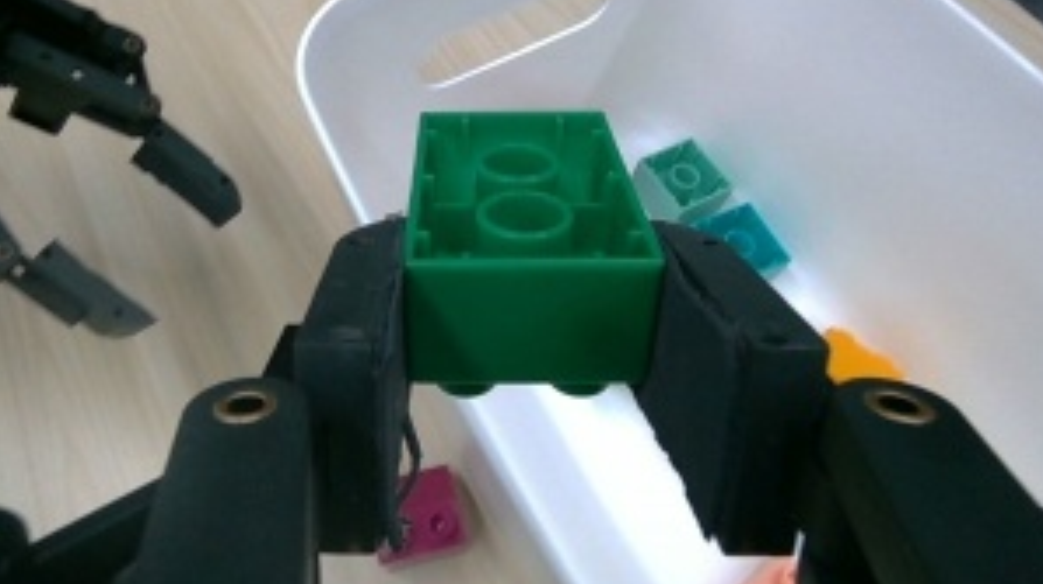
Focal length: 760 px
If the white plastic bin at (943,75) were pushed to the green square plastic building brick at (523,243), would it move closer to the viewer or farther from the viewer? closer
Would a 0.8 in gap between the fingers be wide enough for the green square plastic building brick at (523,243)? No
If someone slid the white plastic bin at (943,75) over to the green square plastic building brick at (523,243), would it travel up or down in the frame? down
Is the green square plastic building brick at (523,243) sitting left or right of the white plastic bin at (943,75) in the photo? left
